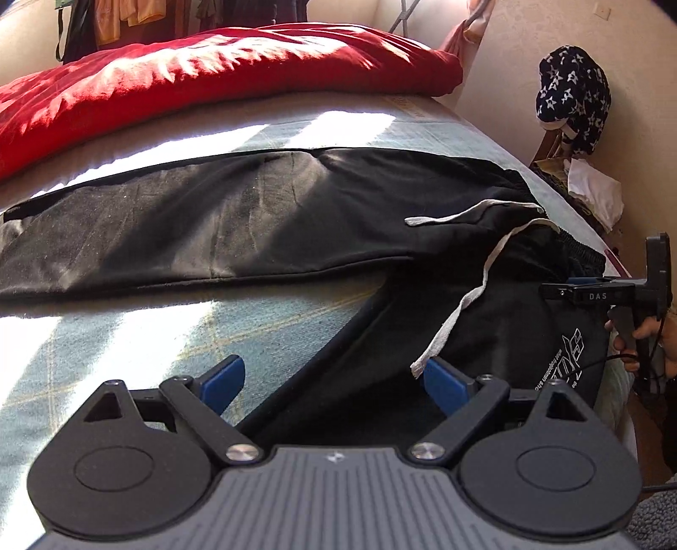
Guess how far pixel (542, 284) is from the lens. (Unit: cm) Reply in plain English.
Pixel (542, 284) appears at a camera distance of 34.0 centimeters.
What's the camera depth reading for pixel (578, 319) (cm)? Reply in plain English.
Seen from the camera, pixel (578, 319) lies at a depth of 32.7 centimeters.
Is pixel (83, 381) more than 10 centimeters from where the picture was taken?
yep
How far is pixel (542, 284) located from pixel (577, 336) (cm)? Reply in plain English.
Measured point to point, pixel (542, 284) and pixel (577, 336) are 8.4 centimeters apart.
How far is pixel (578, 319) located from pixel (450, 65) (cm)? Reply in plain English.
The straight-line distance between pixel (578, 319) and pixel (450, 65) is 80.5 centimeters.
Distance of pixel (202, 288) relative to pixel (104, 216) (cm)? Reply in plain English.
The Euclidean distance from pixel (104, 216) to pixel (202, 288) measures 18.0 centimeters.
